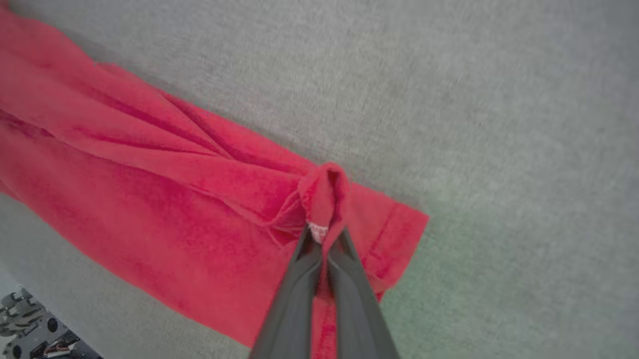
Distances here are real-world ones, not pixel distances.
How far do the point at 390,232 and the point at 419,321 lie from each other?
5.1 cm

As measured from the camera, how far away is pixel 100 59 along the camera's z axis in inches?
6.78

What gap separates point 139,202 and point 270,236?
0.09m

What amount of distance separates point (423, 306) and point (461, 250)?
0.04 m

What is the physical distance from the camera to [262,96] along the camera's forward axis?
149 mm

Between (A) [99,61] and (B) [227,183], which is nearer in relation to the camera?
(B) [227,183]

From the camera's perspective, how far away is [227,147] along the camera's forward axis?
136 millimetres

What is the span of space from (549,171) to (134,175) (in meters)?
0.24

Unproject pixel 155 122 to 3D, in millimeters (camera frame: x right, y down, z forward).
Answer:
(-97, -33, 141)

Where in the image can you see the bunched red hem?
(325, 190)

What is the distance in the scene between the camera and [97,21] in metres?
0.18

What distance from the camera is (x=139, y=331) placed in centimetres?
15.8

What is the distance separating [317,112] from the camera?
0.471 ft

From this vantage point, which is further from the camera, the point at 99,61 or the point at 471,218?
the point at 99,61

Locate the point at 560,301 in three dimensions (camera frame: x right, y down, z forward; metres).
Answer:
(0.124, 0.064, 0.119)

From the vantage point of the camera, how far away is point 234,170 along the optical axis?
0.415 feet

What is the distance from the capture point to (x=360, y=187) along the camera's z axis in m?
0.13
